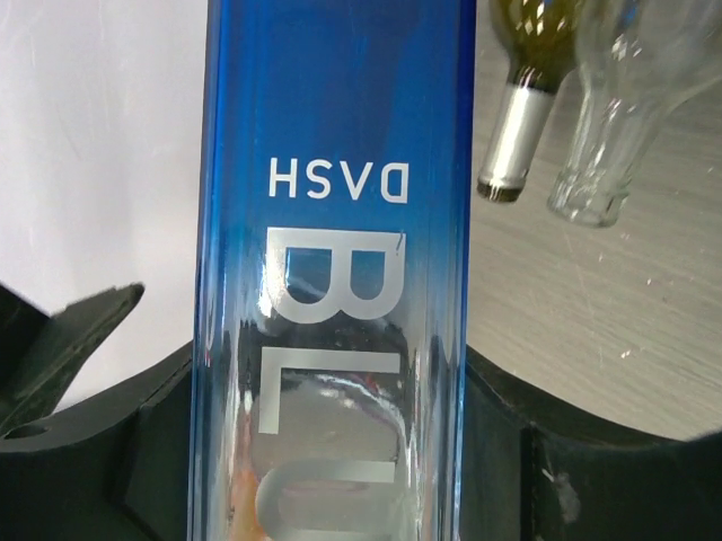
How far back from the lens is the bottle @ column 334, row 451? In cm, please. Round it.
Around 11 centimeters
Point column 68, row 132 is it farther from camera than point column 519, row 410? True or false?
True
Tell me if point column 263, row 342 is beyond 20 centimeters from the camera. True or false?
False
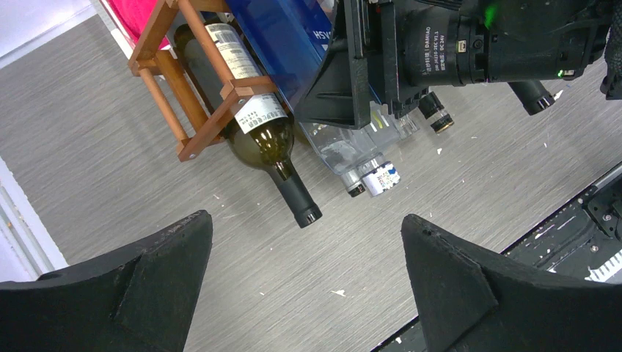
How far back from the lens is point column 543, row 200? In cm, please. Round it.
Around 52 centimeters
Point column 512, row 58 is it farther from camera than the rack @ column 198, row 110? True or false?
False
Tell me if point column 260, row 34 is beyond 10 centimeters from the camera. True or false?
True
